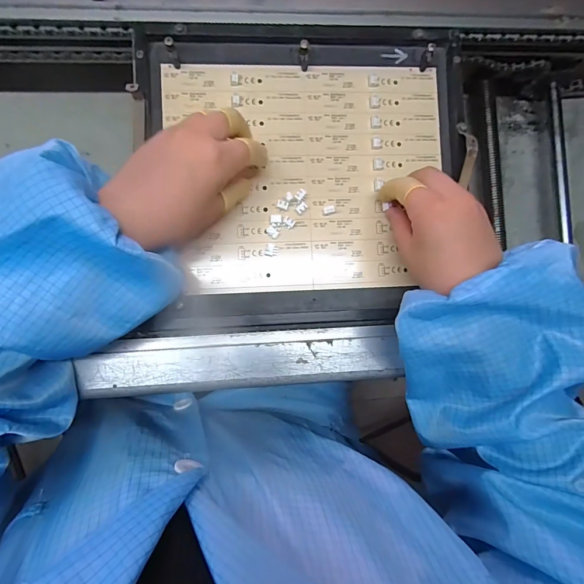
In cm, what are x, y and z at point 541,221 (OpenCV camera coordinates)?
(31.8, -8.9, 48.3)

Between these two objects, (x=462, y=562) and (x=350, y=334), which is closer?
(x=462, y=562)

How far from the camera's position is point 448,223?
0.884ft

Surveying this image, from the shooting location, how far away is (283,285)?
334 mm

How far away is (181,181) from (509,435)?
0.951 ft

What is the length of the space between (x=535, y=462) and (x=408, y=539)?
0.410 feet

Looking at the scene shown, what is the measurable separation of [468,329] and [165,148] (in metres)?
0.25

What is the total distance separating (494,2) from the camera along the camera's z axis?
1.161 ft

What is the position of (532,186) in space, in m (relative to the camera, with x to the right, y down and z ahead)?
(0.311, -0.137, 0.490)

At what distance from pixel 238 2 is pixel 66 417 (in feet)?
1.28

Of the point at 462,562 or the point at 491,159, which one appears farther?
the point at 491,159

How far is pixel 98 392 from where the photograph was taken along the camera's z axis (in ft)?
0.97

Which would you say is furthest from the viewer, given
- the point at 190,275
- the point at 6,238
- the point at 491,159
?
the point at 491,159

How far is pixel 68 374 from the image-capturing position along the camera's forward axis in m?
0.28

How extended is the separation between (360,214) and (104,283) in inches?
9.00

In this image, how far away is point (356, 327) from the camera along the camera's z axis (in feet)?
1.09

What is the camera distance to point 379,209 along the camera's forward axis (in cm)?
34.8

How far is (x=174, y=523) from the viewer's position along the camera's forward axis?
0.20 metres

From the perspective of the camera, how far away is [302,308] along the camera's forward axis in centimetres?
33.0

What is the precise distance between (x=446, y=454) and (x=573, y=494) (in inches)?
4.56

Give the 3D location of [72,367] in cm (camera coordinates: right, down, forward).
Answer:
(-18.3, 6.3, 29.0)

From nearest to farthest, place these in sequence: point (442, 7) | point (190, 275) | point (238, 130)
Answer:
point (238, 130), point (190, 275), point (442, 7)

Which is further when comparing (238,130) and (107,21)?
(107,21)
